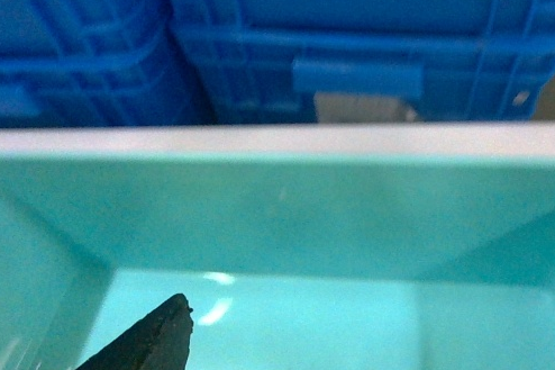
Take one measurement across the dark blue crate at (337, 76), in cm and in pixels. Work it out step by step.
True span ≈ 29.0 cm
Opposite edges: (200, 75), (548, 79)
Span in the image = √((548 - 200)² + (79 - 75)²) = 348 px
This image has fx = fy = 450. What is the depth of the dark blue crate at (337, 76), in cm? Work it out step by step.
Depth = focal length × true span / span in the image = 450 × 29.0 / 348 = 37.5 cm
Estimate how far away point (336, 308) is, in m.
0.27
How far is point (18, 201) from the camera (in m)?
0.23
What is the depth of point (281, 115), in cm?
41.9
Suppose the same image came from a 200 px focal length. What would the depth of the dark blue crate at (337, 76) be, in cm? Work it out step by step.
Depth = focal length × true span / span in the image = 200 × 29.0 / 348 = 16.7 cm
